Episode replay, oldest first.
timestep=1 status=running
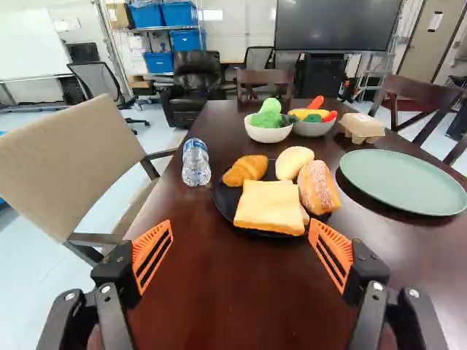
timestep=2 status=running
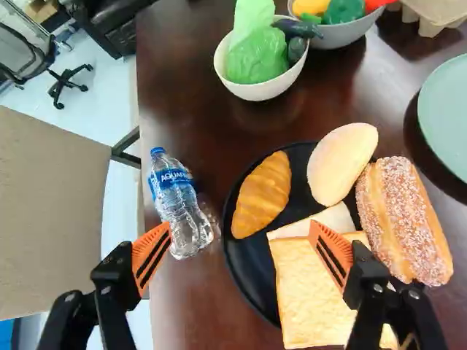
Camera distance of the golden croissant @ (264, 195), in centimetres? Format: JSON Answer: {"estimate_cm": 23.1}
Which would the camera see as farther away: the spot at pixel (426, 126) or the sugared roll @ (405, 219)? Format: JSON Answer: {"estimate": "spot at pixel (426, 126)"}
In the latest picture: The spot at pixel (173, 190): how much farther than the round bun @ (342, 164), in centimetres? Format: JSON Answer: {"estimate_cm": 5.4}
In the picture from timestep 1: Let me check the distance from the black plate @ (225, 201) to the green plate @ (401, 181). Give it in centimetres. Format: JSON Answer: {"estimate_cm": 42.0}
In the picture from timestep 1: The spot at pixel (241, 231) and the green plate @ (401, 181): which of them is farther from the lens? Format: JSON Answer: {"estimate": "green plate @ (401, 181)"}
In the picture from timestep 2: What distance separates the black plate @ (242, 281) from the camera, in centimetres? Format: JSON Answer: {"estimate_cm": 23.5}
